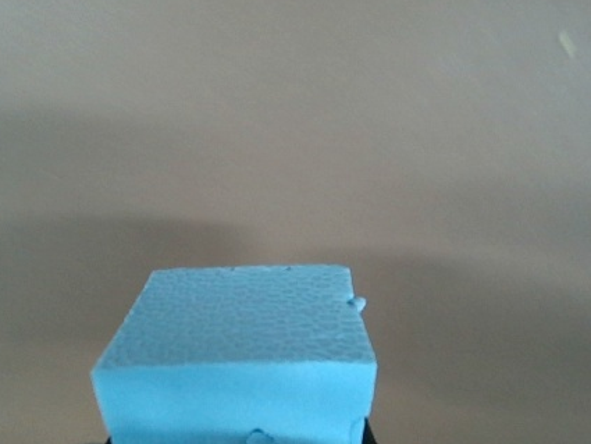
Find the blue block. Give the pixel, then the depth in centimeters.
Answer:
(235,379), 11.4 centimeters

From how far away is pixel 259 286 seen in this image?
148mm

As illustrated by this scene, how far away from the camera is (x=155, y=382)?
0.370ft

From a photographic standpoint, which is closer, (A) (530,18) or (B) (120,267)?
(A) (530,18)

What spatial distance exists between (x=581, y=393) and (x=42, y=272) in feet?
0.940

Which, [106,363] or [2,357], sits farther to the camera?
[2,357]

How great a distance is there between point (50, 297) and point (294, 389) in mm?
206

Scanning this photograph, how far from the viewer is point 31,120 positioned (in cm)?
25.9

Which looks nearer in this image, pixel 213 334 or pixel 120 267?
pixel 213 334

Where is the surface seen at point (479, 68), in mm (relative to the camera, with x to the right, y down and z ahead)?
(84, -70, 249)

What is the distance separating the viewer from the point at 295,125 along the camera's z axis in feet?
0.841

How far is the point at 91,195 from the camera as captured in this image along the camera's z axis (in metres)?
0.266

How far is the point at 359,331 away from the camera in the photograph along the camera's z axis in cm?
12.5

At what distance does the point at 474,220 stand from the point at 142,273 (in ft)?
0.549

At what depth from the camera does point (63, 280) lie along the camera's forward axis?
0.901 ft

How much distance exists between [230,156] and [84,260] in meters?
0.093

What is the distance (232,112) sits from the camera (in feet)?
0.839

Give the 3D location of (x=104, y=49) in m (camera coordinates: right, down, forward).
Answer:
(-0.089, -0.081, 0.252)
